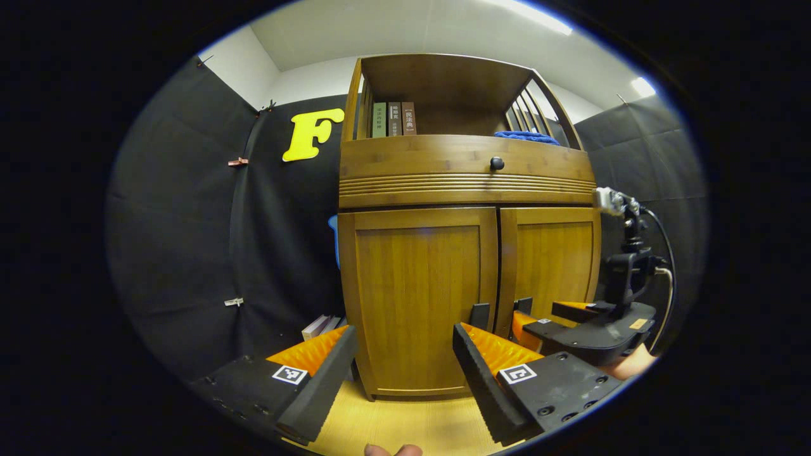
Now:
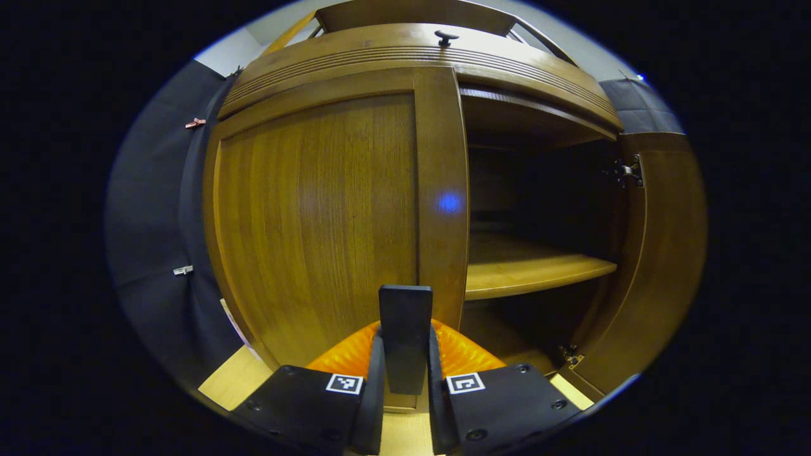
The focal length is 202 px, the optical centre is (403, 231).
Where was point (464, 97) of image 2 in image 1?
[501, 213]
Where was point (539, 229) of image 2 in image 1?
hidden
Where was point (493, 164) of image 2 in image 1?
hidden
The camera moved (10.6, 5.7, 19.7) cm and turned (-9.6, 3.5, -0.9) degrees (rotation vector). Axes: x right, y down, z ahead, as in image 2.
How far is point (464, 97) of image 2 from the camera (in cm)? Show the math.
Same point in image 1: (501, 213)
Lens distortion: too large to triangulate
Depth ≈ 15.6 cm
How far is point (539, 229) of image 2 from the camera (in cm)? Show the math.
Same point in image 1: hidden, so can't triangulate
Depth ≈ 39.6 cm
